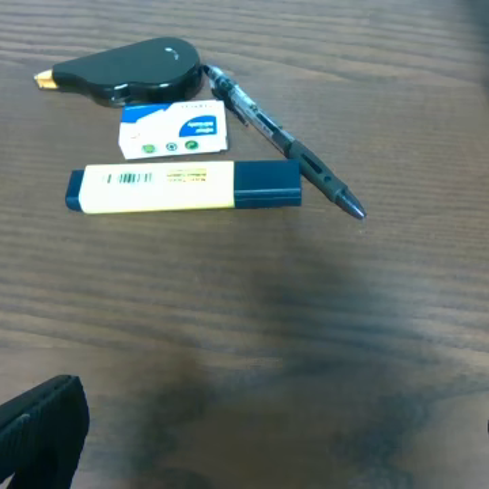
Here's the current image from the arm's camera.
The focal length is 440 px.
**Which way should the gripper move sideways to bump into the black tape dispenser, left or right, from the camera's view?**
left

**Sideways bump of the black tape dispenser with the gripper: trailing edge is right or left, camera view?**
right

